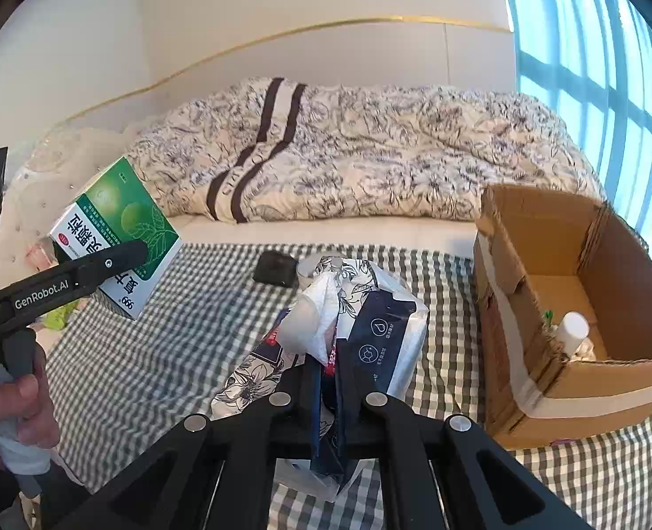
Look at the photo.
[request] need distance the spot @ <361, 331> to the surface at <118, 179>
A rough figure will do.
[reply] around 18 centimeters
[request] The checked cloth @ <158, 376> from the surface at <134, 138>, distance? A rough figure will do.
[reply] around 99 centimeters
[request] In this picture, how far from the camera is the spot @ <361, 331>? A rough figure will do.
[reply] around 13 centimeters
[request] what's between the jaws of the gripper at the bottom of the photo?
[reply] a white plastic packet with dark navy panels
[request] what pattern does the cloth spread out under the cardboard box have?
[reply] small black and white checks
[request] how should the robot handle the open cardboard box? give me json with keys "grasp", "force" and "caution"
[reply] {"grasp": "pinch one of the upright side walls", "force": "gentle to moderate", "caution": "keep it level so the things inside don't tip out, and don't crush the worn cardboard"}
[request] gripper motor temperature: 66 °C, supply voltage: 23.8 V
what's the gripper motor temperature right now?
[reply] 66 °C
